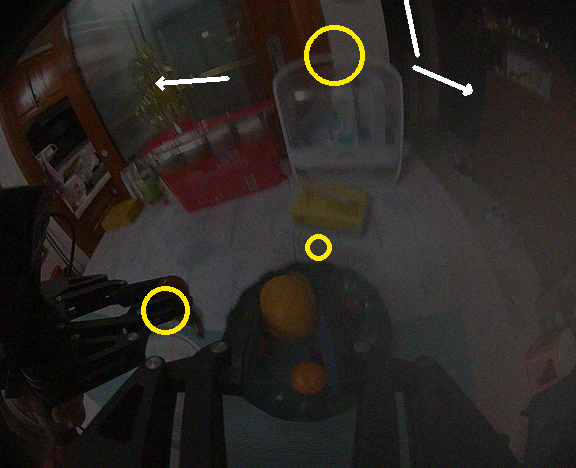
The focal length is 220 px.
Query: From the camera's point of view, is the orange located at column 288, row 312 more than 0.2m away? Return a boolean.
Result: False
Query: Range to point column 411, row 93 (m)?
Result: 2.006m
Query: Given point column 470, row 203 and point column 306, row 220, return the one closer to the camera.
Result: Point column 306, row 220
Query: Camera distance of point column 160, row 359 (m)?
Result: 0.063m
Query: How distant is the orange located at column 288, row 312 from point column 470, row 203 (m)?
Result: 1.885m
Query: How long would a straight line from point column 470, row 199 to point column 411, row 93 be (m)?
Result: 1.767m
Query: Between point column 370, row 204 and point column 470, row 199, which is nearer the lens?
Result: Point column 370, row 204
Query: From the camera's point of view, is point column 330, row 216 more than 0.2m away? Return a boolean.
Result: True
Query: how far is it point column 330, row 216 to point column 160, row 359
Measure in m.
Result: 0.346m
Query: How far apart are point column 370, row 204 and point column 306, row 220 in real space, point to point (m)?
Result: 0.152m
